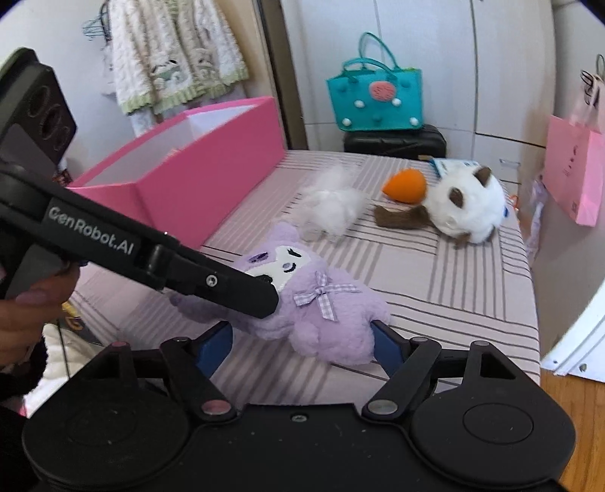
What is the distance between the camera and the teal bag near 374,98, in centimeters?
74.4 cm
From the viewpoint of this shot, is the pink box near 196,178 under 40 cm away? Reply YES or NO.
YES
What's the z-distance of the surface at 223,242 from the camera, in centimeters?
30.7 cm
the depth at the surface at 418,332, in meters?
0.190 m
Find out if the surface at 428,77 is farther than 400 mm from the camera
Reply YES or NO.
YES
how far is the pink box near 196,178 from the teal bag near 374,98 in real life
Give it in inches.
28.1 in
